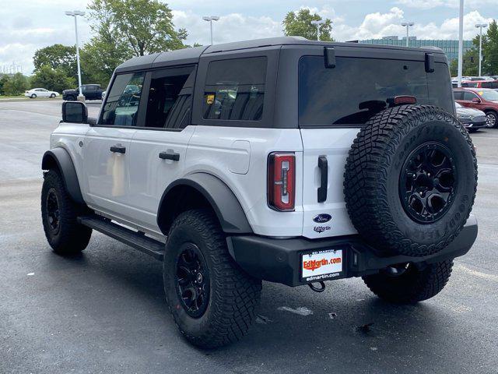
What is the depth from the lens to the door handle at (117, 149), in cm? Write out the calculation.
Edges: (109, 148), (125, 150)
Real span parallel to the image plane ≈ 13.4 cm
Span in the image = √((125 - 109)² + (150 - 148)²) = 16 px
Focal length ≈ 620 px
Depth = focal length × real span / span in the image = 620 × 13.4 / 16 = 519.2 cm
